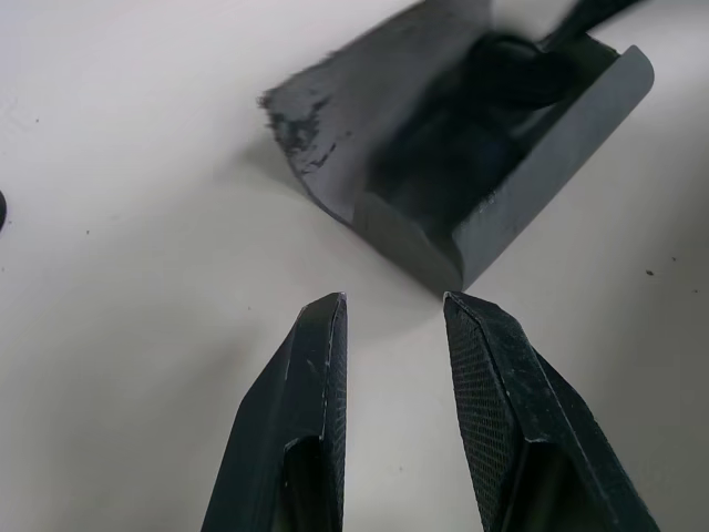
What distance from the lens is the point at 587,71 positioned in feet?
0.650

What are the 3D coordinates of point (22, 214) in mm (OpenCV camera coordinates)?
(-168, -27, 217)

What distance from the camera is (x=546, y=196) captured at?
0.585 feet

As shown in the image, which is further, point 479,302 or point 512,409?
point 479,302

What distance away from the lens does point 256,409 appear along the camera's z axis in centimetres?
6.5

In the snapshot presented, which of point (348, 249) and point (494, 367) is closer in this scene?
point (494, 367)

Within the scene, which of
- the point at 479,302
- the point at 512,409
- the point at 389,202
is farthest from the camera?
the point at 389,202

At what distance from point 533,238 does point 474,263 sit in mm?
53

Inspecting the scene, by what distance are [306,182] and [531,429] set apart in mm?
162

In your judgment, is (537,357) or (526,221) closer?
(537,357)

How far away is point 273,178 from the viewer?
21.4 cm

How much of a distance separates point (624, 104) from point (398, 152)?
0.357 ft

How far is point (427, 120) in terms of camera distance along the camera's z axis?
207mm

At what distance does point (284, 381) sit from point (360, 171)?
0.150 metres

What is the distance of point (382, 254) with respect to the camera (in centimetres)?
19.3

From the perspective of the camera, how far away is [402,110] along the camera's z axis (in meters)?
0.208

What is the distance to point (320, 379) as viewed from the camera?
0.066 metres

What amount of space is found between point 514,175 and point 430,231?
42 millimetres

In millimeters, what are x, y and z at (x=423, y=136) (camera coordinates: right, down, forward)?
(32, -61, 201)

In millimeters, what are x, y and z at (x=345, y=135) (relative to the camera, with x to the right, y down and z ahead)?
(-5, -61, 202)

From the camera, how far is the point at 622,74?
19.6cm

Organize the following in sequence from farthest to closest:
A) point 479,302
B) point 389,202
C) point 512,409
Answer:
point 389,202 > point 479,302 > point 512,409

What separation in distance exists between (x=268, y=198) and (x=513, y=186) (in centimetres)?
11.1
